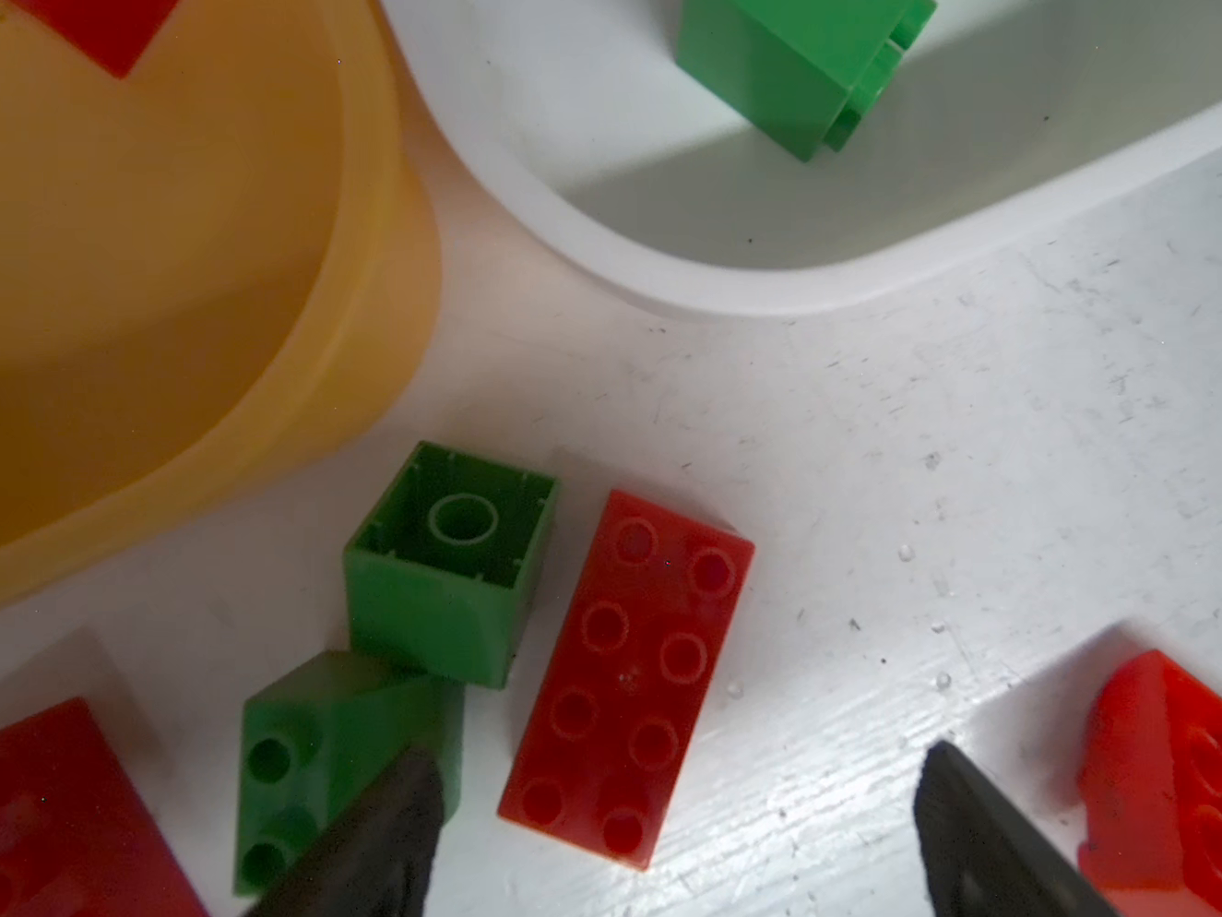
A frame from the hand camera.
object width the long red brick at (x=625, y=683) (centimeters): 3.1
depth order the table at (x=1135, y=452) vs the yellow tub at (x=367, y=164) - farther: table
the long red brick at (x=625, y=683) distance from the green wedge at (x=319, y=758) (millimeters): 55
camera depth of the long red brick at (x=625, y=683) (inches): 4.8
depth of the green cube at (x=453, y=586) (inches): 4.4
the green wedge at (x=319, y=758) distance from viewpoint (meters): 0.109
